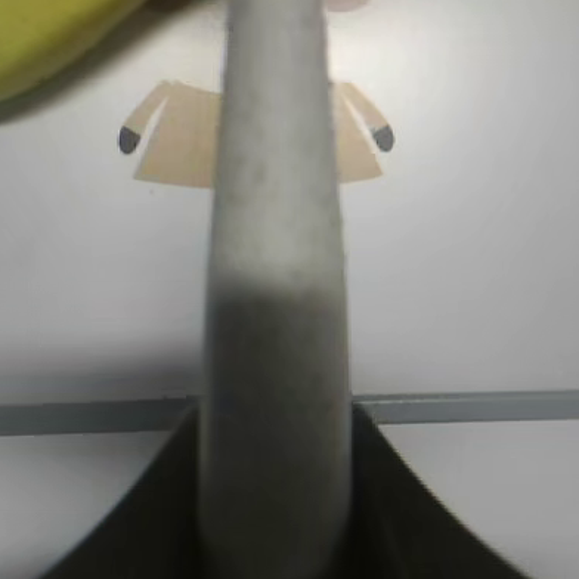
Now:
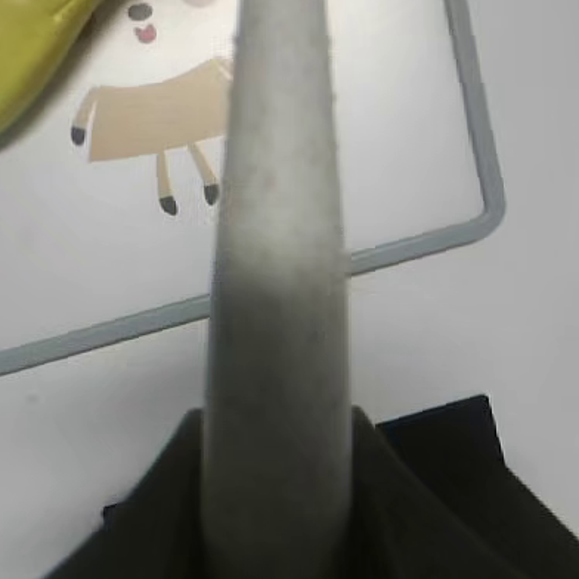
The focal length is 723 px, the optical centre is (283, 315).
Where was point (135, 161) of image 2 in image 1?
[202, 192]
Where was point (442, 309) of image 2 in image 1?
[562, 491]
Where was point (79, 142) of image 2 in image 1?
[127, 149]
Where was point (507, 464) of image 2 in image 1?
out of view
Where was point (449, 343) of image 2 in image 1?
[560, 539]
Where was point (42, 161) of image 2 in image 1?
[68, 160]
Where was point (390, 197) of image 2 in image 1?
[538, 326]
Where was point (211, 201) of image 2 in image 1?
hidden
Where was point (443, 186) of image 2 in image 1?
out of view
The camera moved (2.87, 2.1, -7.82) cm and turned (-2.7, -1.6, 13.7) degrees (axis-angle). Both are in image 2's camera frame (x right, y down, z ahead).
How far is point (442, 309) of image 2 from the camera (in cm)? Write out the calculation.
Match in image 1: (562, 491)
Lens distortion: small
Without the rotation = (562, 491) rotated by (2.7, 1.6, -13.7) degrees = (613, 384)
Shift in x = 613 - 442 = 171 px
Pixels from centre = 613 - 283 = 330 px
Depth = (focal length * move right - pixels from centre * move ahead) / shift = (723 * 2.87 - 330 * (-7.82)) / 171 = (2075.01 - (-2580.6)) / 171 = 4655.61 / 171 = 27.2 cm
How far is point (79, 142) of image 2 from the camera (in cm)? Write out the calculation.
Match in image 1: (127, 149)
Lens distortion: small
Without the rotation = (127, 149) rotated by (2.7, 1.6, -13.7) degrees = (107, 154)
Shift in x = 107 - 79 = 28 px
Pixels from centre = 107 - 283 = -176 px
Depth = (focal length * move right - pixels from centre * move ahead) / shift = (723 * 2.87 - (-176) * (-7.82)) / 28 = (2075.01 - 1376.32) / 28 = 698.69 / 28 = 25.0 cm
